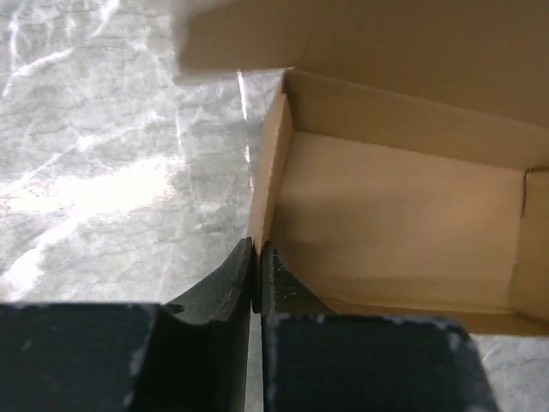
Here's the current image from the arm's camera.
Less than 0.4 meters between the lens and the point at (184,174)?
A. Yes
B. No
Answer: A. Yes
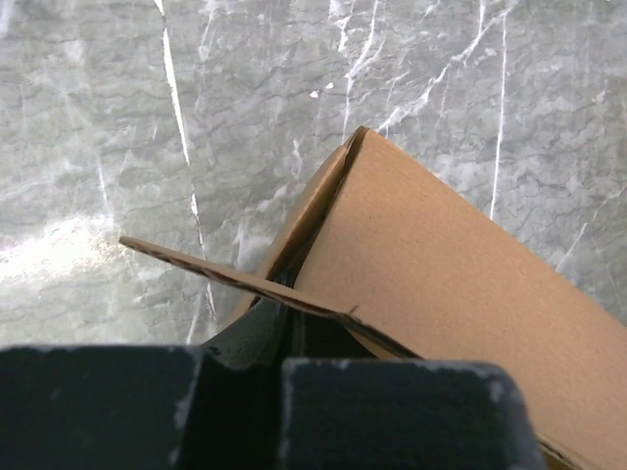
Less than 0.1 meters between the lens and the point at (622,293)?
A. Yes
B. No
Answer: B. No
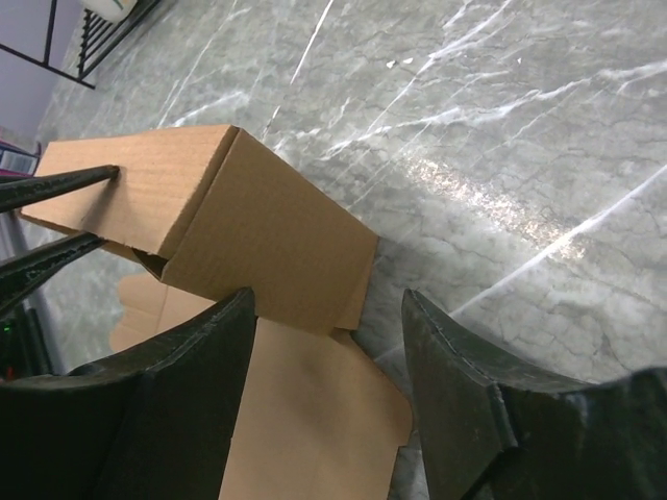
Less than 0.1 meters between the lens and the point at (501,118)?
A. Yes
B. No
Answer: B. No
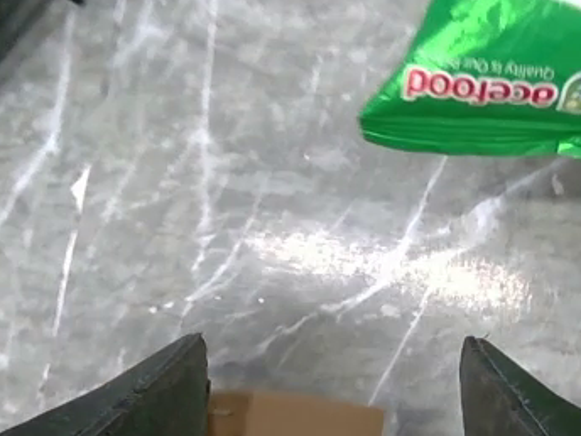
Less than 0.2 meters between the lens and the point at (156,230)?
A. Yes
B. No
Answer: B. No
